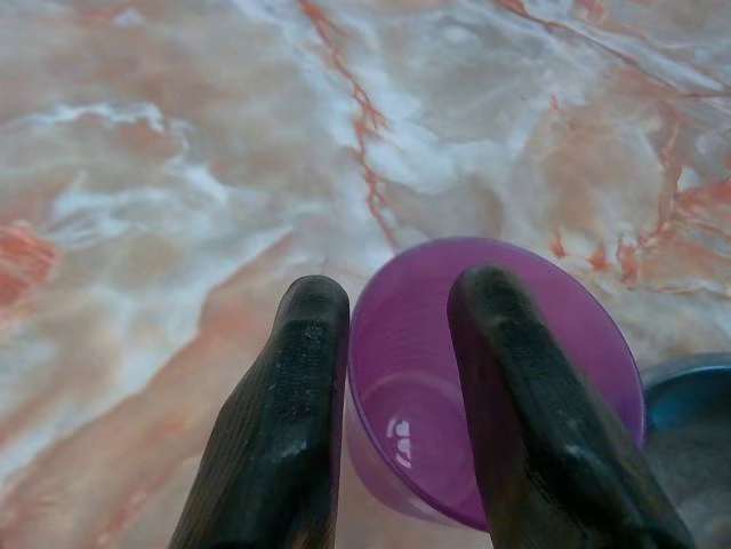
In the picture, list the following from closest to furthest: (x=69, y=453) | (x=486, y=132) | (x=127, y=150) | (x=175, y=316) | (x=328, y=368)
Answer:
(x=328, y=368) → (x=69, y=453) → (x=175, y=316) → (x=127, y=150) → (x=486, y=132)

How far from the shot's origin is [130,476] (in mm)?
156

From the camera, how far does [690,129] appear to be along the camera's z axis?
0.339 meters

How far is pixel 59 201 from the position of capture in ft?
0.693

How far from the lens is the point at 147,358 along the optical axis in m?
0.179

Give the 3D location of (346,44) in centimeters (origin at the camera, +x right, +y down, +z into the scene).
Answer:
(-1.9, -16.1, 32.2)

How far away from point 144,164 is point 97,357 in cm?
10.5

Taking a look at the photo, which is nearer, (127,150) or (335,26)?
(127,150)

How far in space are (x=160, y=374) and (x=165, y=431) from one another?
22 mm

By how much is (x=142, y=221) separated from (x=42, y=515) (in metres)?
0.122

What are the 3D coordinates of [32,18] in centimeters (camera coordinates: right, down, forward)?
(-21.1, -15.6, 28.0)

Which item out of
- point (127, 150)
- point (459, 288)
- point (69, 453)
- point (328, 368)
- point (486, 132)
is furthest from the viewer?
point (486, 132)

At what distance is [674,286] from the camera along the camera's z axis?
24.8cm

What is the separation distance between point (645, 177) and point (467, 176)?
0.127m

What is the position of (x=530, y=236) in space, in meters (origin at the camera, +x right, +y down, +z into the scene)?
(0.086, -0.019, 0.250)

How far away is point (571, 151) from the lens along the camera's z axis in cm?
29.9

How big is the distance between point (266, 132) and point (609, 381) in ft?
0.709

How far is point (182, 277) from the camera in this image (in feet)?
0.657

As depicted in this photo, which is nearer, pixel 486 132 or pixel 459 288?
pixel 459 288

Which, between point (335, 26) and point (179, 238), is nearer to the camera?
point (179, 238)

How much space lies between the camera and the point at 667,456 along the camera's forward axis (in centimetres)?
17.4

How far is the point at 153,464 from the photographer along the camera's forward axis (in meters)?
0.159

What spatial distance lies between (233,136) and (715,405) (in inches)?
10.28
